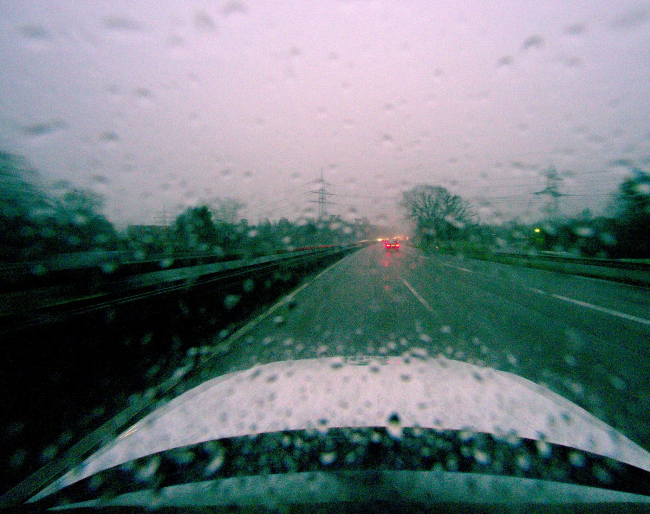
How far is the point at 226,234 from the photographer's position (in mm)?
47651

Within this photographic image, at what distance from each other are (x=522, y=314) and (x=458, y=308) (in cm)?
130

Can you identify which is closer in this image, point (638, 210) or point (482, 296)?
point (482, 296)

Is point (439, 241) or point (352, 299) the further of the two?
point (439, 241)

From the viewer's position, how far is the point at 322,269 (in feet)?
54.7

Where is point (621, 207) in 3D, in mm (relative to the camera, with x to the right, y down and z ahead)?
(45871, -7417, 42347)

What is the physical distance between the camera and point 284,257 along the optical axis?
14269 mm

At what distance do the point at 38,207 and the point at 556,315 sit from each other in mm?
27545

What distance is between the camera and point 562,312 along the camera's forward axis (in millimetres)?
6045

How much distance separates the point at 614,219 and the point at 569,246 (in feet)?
26.6

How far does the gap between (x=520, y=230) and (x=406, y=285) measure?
7684 centimetres

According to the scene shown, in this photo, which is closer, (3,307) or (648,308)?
(3,307)

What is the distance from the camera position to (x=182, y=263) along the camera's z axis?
6239 mm

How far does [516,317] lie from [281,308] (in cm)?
510

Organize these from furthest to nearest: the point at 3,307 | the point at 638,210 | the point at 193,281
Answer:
the point at 638,210, the point at 193,281, the point at 3,307

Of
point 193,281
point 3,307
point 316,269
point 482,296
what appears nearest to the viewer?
point 3,307

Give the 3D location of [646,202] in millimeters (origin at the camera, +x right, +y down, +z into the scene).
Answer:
(45846, -7618, 38602)

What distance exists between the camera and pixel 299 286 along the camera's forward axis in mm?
10373

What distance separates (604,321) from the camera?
5279mm

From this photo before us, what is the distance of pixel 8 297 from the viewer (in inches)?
142

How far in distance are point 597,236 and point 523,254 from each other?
3761 centimetres

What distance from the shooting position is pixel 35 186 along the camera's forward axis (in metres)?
20.4

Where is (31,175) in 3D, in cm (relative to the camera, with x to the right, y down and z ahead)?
(-1724, -482, 2011)
